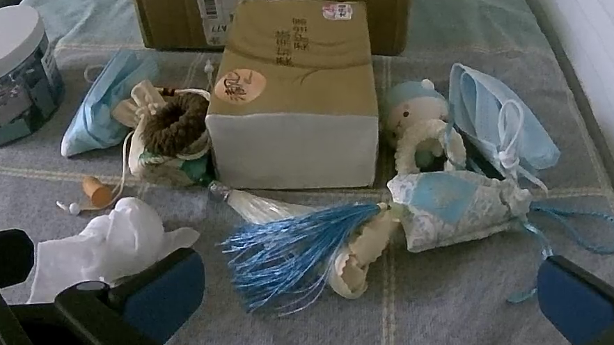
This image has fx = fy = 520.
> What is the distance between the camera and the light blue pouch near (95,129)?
305 millimeters
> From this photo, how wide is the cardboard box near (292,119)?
92 millimeters
